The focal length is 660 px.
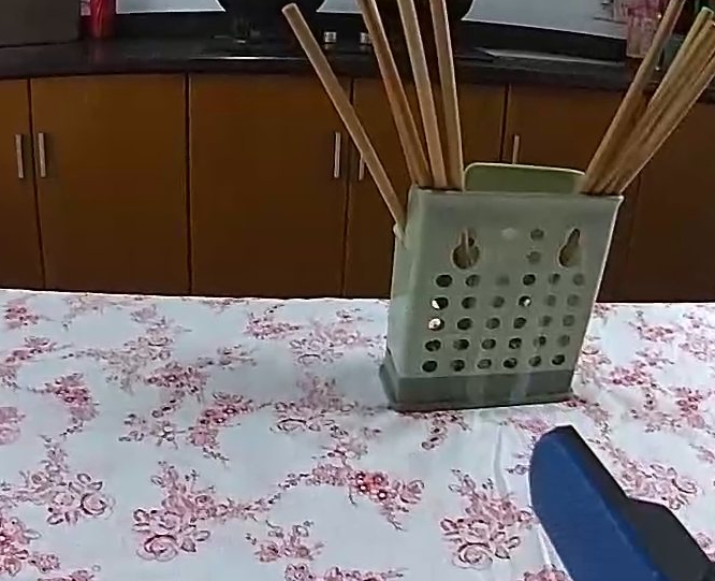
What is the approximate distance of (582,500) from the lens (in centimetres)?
10.1

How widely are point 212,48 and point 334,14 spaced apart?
1.582 ft

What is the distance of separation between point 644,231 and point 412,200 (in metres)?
1.534

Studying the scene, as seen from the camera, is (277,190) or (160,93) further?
(277,190)

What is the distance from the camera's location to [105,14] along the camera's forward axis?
5.624ft

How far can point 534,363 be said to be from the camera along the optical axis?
1.344 ft

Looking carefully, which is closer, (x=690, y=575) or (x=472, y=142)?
(x=690, y=575)

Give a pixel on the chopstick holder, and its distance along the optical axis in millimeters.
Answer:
[493, 303], 384 millimeters

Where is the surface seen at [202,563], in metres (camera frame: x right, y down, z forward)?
(-0.065, 0.123, 0.272)

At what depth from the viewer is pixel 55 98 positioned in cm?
134.4

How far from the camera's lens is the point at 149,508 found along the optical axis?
30.0 centimetres

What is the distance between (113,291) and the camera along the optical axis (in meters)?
1.551

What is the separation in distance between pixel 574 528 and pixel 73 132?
1.503 metres

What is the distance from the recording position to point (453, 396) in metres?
0.407

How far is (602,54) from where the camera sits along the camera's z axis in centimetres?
202.5

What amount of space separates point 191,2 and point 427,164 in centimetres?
174.2

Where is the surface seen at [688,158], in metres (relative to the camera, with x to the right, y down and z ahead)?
(0.912, -0.337, 1.618)

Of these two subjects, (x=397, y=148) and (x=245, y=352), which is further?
(x=397, y=148)
